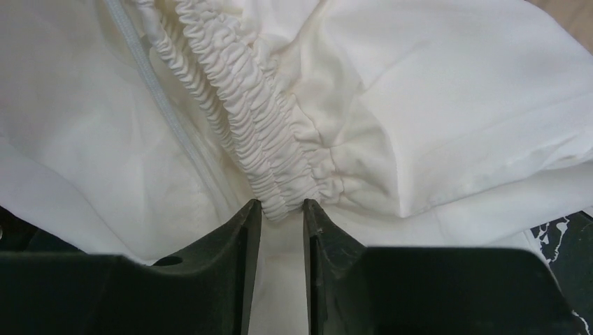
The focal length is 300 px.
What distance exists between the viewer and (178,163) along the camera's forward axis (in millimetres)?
164

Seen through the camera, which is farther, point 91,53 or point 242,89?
point 91,53

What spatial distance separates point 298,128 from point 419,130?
0.195 ft

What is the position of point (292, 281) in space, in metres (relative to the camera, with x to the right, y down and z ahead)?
(-0.003, 0.071, 0.192)

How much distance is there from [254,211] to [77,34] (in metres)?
0.149

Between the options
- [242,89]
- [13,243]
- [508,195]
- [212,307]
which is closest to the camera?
[212,307]

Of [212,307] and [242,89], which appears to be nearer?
[212,307]

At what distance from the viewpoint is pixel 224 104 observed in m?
0.138

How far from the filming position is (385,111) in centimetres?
14.9

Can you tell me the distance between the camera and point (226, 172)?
0.168 metres

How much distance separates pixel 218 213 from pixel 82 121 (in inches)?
3.48

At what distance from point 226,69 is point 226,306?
101 mm

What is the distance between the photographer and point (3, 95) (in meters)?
0.165

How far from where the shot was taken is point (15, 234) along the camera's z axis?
24.6cm

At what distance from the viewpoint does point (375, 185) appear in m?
0.150

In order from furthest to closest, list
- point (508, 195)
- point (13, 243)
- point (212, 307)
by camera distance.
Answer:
point (13, 243), point (508, 195), point (212, 307)

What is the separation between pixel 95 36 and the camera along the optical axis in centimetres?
16.8

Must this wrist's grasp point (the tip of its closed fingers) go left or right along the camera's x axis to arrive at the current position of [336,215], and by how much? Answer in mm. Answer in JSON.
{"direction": "right", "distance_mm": 30}

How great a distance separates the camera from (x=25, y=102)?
0.541ft

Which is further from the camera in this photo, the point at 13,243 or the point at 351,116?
the point at 13,243

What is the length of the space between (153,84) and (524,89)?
7.22 inches

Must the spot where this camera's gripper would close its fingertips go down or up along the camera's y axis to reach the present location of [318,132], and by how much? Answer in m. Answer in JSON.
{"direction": "up", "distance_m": 0.037}

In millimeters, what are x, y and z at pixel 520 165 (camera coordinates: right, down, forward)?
(100, -2, 134)

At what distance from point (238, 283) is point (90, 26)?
0.563 ft

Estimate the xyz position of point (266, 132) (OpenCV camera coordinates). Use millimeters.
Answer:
(-14, -18, 144)

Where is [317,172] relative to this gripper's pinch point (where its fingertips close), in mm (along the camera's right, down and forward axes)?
(19, -17, 7)

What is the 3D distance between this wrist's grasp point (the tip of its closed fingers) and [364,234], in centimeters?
5.5
